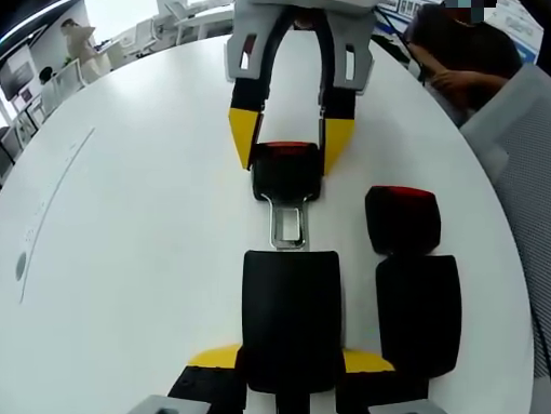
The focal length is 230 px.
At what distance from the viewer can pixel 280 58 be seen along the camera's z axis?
0.340 m

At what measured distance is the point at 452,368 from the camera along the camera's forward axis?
8.2cm

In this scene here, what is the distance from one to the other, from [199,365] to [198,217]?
11.3 centimetres

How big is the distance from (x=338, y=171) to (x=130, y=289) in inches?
7.60

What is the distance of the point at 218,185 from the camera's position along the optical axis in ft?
0.607

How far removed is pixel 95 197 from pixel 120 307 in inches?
5.13

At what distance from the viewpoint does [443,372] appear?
0.082 meters

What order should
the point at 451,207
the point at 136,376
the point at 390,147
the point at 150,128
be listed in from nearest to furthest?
the point at 136,376 < the point at 451,207 < the point at 390,147 < the point at 150,128

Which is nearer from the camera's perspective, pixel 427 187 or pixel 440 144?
pixel 427 187

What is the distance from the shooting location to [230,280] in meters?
0.142

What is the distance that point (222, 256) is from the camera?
15.1 centimetres

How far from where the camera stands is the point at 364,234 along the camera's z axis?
0.515 feet

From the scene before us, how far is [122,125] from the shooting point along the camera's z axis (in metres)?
0.260

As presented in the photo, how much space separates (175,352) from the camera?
0.116 meters

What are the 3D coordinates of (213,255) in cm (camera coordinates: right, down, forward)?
(-4.3, 3.3, 15.2)

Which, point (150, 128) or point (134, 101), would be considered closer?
point (150, 128)

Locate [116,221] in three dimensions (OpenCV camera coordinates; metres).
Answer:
(-0.145, 0.008, 0.172)

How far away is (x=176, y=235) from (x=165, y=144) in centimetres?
11.6

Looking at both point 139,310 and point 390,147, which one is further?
point 390,147

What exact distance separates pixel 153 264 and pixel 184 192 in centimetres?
6.4

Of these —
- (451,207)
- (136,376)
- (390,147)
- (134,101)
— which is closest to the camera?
(136,376)

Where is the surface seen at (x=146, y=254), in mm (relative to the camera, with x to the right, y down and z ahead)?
(-100, 33, 154)

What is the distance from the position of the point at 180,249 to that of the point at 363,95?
28.2 centimetres
